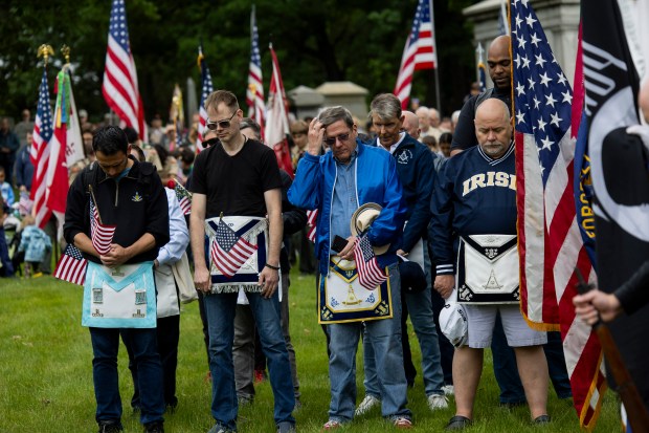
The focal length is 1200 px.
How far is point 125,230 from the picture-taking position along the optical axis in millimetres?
8406

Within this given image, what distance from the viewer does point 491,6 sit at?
2356 centimetres

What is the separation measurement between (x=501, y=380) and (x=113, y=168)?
3.28m

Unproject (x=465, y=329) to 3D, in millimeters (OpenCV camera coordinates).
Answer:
(970, 779, 8281)

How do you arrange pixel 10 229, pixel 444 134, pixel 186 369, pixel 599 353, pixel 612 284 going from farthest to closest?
pixel 10 229
pixel 444 134
pixel 186 369
pixel 599 353
pixel 612 284

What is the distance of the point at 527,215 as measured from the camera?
7.93 metres

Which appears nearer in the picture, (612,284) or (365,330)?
(612,284)

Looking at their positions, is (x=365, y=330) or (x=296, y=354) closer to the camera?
(x=365, y=330)

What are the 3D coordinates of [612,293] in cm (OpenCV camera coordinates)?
(130, 34, 542)

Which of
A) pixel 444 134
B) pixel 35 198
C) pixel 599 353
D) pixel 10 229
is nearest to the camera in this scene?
pixel 599 353

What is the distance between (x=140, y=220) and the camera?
8.45 metres

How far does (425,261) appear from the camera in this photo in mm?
9641

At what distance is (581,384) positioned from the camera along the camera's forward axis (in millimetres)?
7555

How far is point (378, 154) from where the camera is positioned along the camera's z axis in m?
8.48

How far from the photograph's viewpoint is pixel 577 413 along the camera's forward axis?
319 inches

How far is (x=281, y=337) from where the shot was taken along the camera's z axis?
27.3 ft

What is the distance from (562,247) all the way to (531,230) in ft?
0.96

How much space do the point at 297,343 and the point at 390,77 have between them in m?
32.3

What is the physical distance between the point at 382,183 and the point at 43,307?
324 inches

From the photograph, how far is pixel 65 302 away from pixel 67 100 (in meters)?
4.38

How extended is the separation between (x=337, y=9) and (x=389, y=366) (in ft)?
118

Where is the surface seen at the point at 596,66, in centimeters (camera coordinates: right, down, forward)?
(140, -77, 619)
